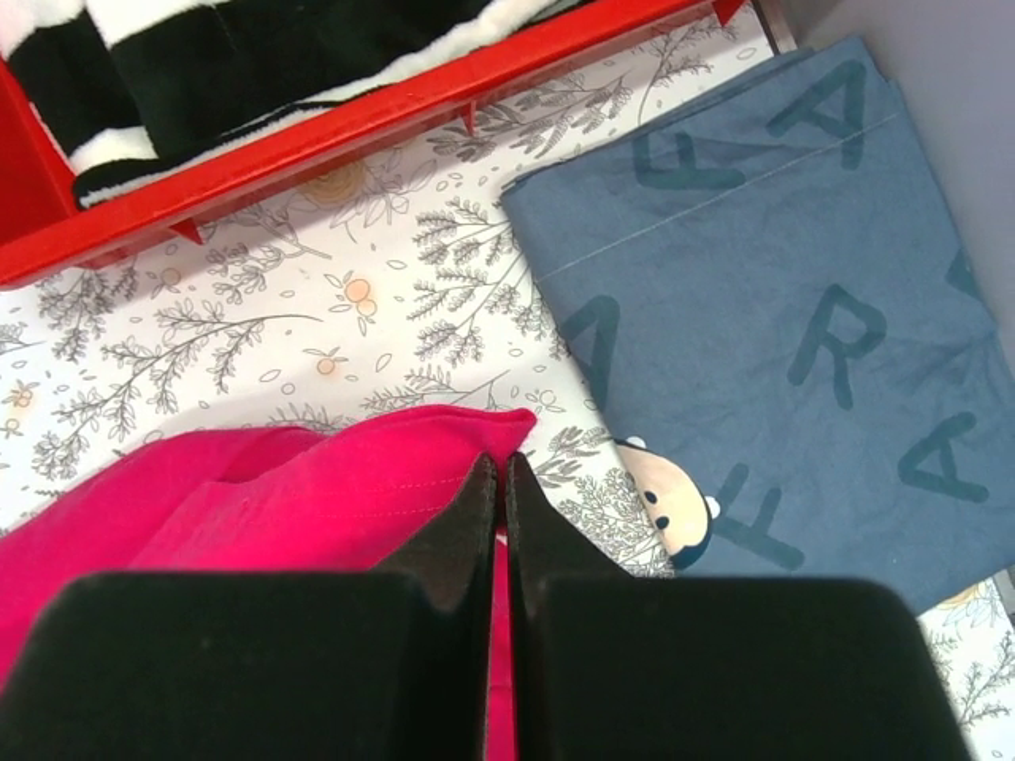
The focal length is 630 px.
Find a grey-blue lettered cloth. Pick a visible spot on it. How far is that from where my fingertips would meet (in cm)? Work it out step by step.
Where the fingertips would meet: at (502, 467), depth ≈ 14.9 cm
Grey-blue lettered cloth: at (752, 273), depth ≈ 30.7 cm
Forward = object depth - fingertip depth = 30.7 - 14.9 = 15.8 cm
Right of the fingertips ≈ 12.2 cm
Down from the fingertips ≈ -7.6 cm
Straight-line distance = √(forward² + right² + down²) = √(15.8² + 12.2² + (-7.6)²) = 21.4 cm
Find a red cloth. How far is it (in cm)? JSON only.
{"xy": [270, 498], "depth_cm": 20.0}
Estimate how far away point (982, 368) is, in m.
0.335
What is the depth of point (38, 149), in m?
0.296
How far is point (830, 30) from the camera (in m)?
0.347
